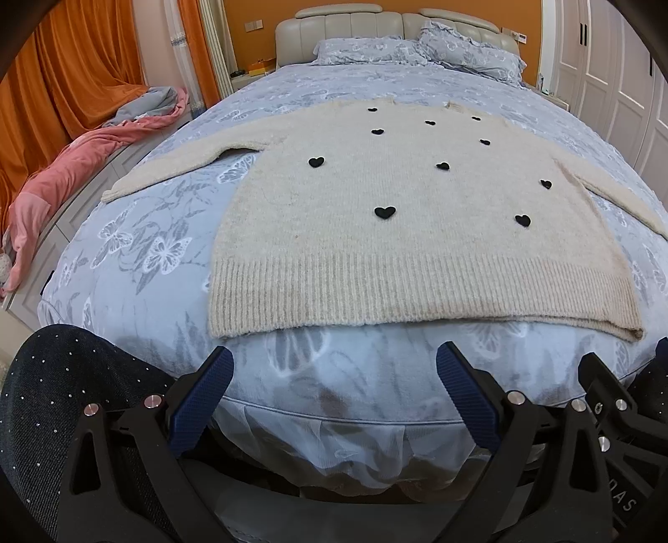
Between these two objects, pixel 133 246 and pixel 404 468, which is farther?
pixel 133 246

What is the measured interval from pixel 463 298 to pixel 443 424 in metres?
0.092

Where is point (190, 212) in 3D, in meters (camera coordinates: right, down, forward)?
(-0.185, -0.077, 0.290)

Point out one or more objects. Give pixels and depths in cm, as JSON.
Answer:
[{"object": "cream sweater", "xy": [417, 233], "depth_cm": 21.5}, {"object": "bed", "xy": [125, 250], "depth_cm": 26.4}]

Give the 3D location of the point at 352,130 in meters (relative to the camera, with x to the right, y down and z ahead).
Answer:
(0.030, -0.227, 0.368)

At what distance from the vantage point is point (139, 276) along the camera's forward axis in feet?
0.757

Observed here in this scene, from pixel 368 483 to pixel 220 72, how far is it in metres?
2.288

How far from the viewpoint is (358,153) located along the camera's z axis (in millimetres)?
314

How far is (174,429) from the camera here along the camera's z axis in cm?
5.5

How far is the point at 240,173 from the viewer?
33.1 centimetres

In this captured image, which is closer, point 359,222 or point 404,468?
point 404,468

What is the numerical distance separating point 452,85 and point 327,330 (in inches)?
41.14

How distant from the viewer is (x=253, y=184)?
0.284 meters

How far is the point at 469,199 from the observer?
24.0cm

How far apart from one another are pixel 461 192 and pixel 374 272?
0.498 ft

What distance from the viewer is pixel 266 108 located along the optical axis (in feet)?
1.833

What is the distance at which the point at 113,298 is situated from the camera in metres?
0.216

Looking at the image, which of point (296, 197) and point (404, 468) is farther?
point (296, 197)
